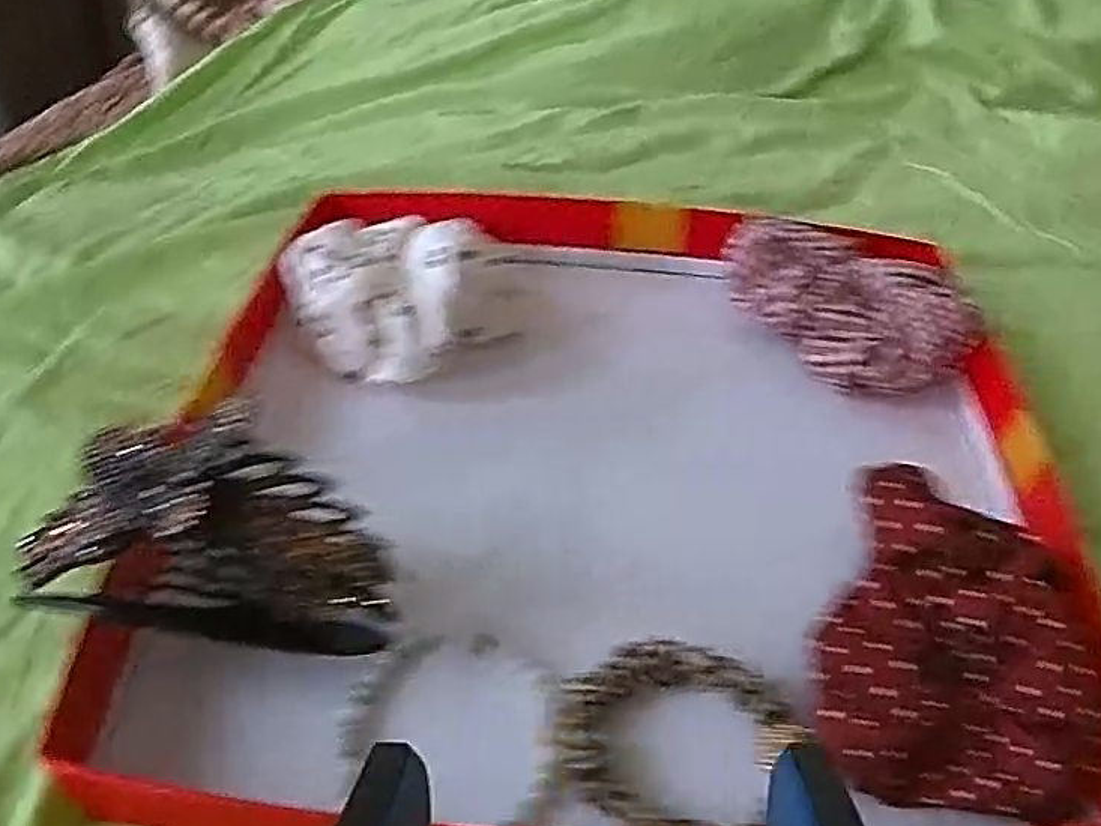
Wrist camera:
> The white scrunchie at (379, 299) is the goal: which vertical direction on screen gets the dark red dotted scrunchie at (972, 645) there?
Up.
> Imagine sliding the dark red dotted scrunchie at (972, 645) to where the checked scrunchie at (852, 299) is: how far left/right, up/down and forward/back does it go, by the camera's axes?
Left by 0.1 cm / up by 11.0 cm / forward by 10.4 cm.
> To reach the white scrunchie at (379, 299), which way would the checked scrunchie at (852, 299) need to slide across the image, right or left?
Left.
